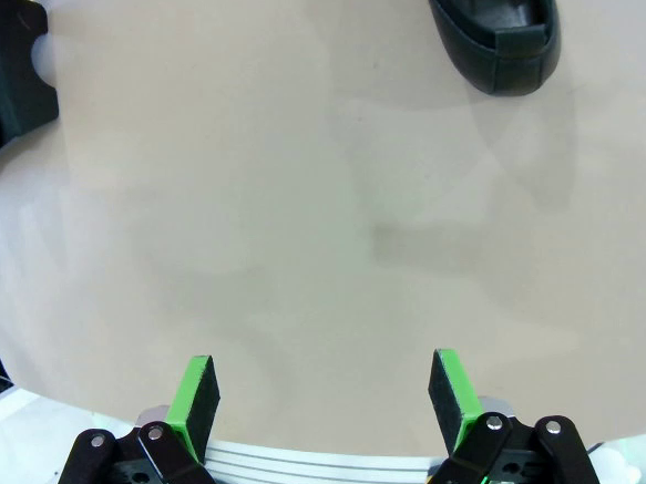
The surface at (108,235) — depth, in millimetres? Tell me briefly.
Maybe 395 millimetres.

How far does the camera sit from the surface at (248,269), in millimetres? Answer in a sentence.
The camera is 342 millimetres from the surface at (248,269).

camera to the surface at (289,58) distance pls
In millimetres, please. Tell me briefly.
Maybe 284 millimetres.

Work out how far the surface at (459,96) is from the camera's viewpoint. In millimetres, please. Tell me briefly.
Somewhere near 252 millimetres.

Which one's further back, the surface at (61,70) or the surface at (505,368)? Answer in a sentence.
I think the surface at (61,70).

